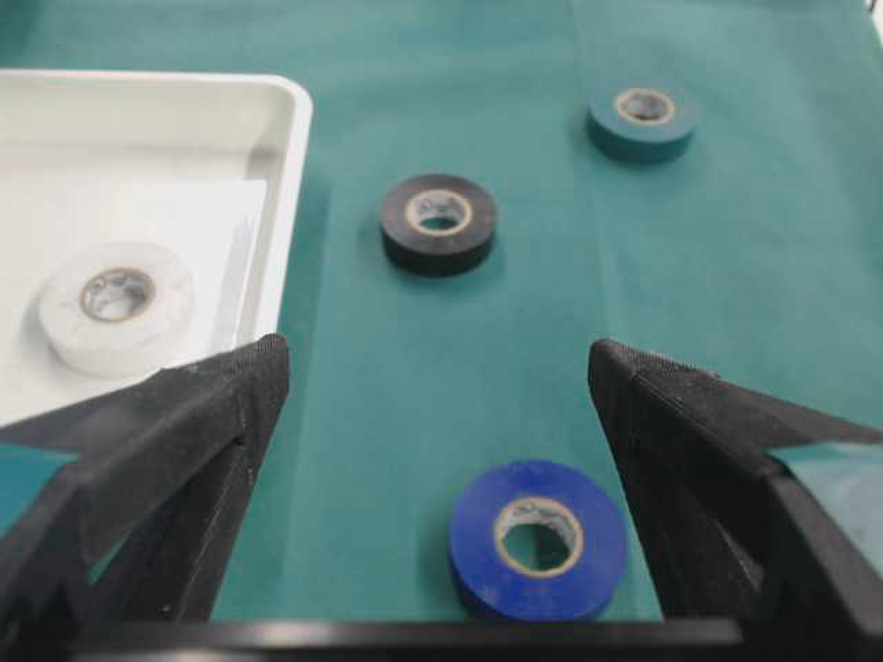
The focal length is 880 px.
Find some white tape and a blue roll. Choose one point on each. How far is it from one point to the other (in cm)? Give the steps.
White tape: at (117, 306), depth ≈ 45.1 cm
Blue roll: at (544, 493), depth ≈ 38.3 cm
Gap across the image ≈ 22.6 cm
Depth gap = 45.1 - 38.3 = 6.8 cm
Distance = √(gap across the image² + depth gap²) = √(22.6² + 6.8²) = 23.6 cm
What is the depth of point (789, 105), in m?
0.605
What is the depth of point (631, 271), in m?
0.497
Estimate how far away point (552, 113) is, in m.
0.589
